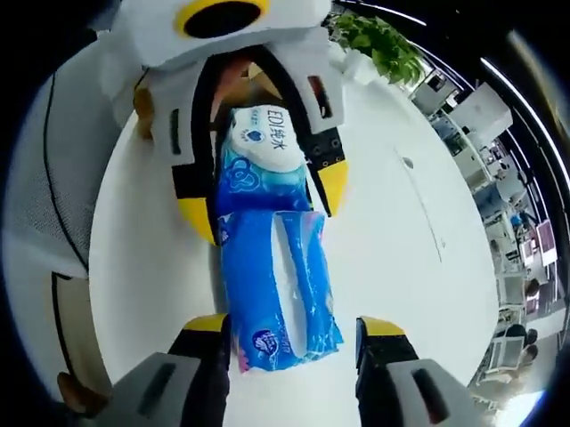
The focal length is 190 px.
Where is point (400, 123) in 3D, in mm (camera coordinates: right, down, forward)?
(361, -361, 483)

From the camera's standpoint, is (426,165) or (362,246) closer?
(362,246)

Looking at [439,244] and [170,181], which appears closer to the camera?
[170,181]

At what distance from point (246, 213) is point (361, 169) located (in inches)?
9.17

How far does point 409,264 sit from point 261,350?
0.255 metres

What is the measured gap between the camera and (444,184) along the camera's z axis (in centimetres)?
43.6

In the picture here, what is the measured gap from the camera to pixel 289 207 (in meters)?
0.176

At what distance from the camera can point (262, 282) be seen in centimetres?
12.7

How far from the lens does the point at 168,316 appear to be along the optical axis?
13.8 cm

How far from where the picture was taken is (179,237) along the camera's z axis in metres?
0.169

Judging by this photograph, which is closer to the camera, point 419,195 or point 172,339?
point 172,339

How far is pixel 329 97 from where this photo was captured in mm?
83

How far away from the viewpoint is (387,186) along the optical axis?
1.004ft

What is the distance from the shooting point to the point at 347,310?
0.199m

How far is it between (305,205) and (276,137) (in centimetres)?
7.6

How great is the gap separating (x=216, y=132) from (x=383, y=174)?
295 millimetres

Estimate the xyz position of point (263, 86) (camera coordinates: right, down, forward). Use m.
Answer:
(-0.037, -0.177, 0.180)
